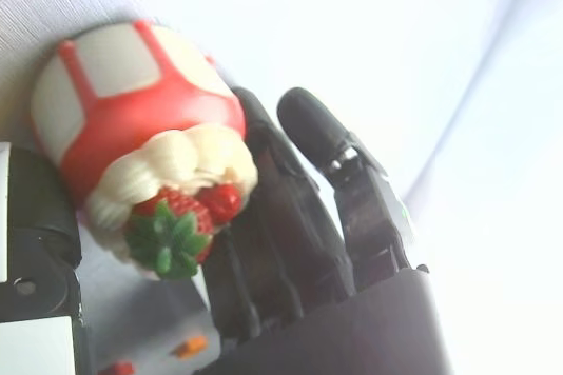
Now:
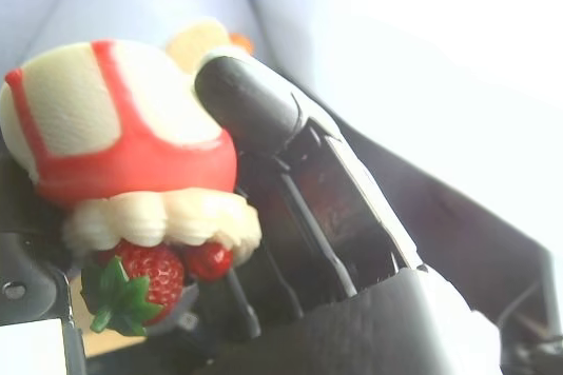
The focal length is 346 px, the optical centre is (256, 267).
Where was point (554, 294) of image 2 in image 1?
out of view
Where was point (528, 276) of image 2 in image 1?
out of view
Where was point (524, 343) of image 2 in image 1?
out of view
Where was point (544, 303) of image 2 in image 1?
out of view
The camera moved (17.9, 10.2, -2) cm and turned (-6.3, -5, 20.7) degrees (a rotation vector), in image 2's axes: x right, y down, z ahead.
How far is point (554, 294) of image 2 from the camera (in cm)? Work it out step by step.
In image 1: out of view, so can't triangulate
Estimated depth ≈ 41.6 cm
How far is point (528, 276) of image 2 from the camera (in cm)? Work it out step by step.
In image 1: out of view, so can't triangulate
Estimated depth ≈ 45.6 cm
